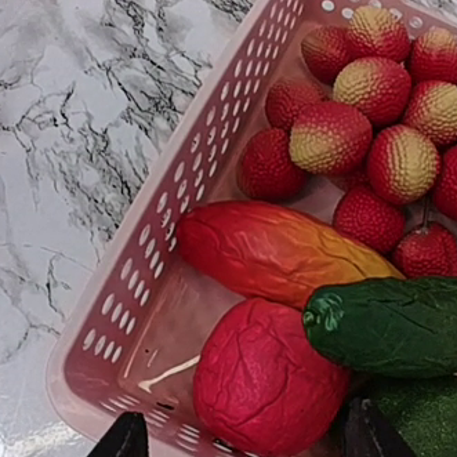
### With pixel columns counted from the left edge, is the pink basket at (133,354)'s column minus the centre column positive or negative?
1. positive
2. negative
2

### If the pink basket at (133,354) were pushed directly away from the centre of the photo, which way would it move in the image, right or left?
1. right
2. left
2

